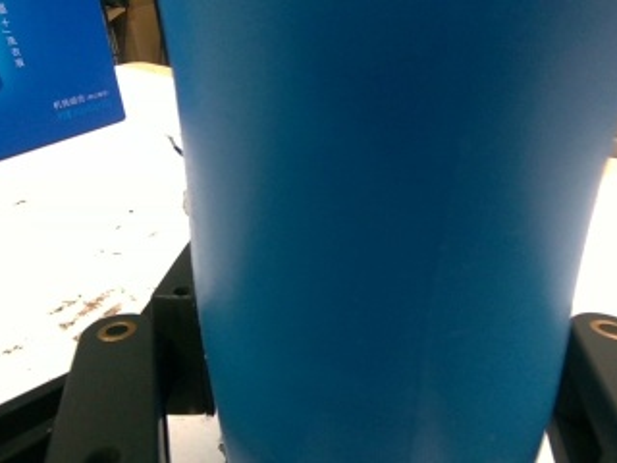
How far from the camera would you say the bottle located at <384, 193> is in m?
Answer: 0.043 metres
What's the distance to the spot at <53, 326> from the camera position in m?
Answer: 0.169 metres
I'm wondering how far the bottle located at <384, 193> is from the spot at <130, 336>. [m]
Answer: 0.054 metres
